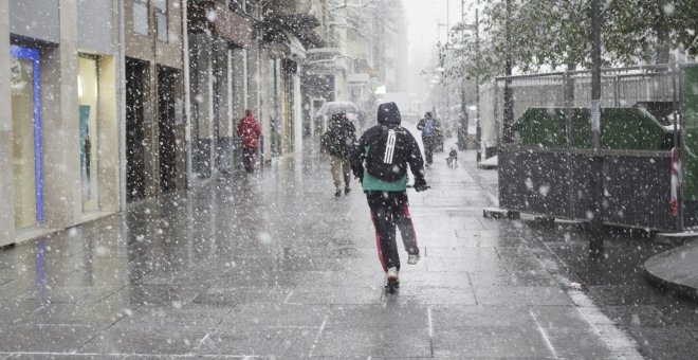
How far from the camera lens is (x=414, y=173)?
860cm

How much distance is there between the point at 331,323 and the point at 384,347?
2.68 ft

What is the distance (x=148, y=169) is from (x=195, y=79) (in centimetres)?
585

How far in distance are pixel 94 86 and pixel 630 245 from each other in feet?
30.0

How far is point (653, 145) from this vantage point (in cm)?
1112

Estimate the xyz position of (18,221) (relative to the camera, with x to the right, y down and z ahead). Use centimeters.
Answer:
(-449, 57, 1256)

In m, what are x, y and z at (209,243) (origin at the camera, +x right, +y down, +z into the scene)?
(-1.70, 0.77, 11.31)

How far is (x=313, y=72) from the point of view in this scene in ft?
165

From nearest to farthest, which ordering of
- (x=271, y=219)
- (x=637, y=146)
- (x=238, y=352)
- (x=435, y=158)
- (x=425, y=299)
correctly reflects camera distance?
(x=238, y=352) < (x=425, y=299) < (x=637, y=146) < (x=271, y=219) < (x=435, y=158)

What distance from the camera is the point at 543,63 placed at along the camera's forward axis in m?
22.9

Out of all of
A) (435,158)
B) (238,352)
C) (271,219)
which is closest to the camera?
(238,352)

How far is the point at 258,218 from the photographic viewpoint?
14039mm

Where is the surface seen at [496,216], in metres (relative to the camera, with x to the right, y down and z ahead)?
(2.19, 0.54, 13.74)

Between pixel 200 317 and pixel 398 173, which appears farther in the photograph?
pixel 398 173

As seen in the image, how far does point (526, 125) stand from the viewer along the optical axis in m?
13.1

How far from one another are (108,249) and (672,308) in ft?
21.3

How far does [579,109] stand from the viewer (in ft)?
40.2

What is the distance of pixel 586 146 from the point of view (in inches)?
476

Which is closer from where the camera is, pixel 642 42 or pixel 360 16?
pixel 642 42

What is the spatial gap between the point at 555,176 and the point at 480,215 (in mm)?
1882

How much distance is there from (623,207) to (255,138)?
15662 millimetres

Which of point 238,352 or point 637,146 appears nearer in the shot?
point 238,352

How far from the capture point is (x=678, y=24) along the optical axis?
1684cm
